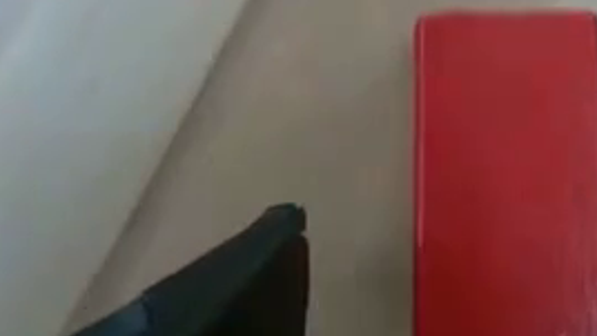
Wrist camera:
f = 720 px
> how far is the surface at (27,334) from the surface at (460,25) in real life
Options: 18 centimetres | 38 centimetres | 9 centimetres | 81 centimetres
9 centimetres
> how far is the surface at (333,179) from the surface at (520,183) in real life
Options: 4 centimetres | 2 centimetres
4 centimetres
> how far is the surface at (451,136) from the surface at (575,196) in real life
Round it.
2 centimetres.
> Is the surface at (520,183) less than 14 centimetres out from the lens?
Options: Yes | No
Yes
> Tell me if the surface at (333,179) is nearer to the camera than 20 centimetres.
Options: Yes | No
Yes
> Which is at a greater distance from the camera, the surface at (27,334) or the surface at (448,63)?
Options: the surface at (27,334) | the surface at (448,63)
the surface at (27,334)
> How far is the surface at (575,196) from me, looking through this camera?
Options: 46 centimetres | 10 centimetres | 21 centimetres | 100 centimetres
10 centimetres
